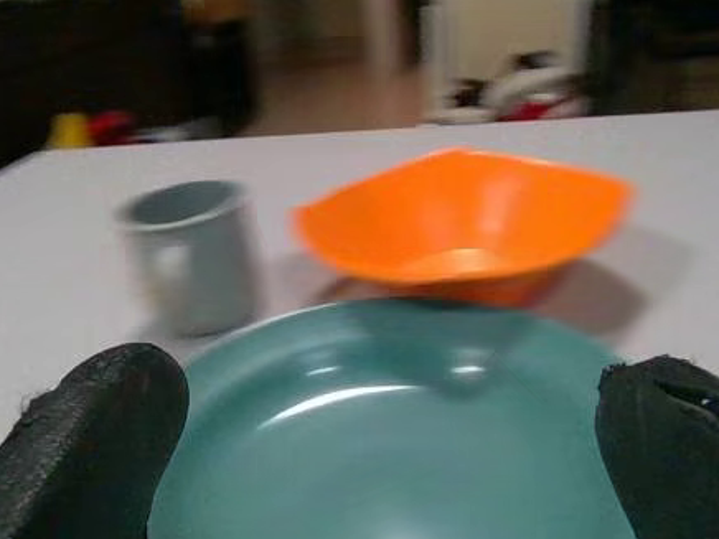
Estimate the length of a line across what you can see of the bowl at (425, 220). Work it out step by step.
Physical span ≈ 18.1 cm
Edge pixels: (306, 206), (603, 241)
Span in pixels = √((603 - 306)² + (241 - 206)²) = 299 px
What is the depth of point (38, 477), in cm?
6.2
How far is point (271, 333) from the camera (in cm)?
34.4
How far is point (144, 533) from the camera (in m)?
0.090
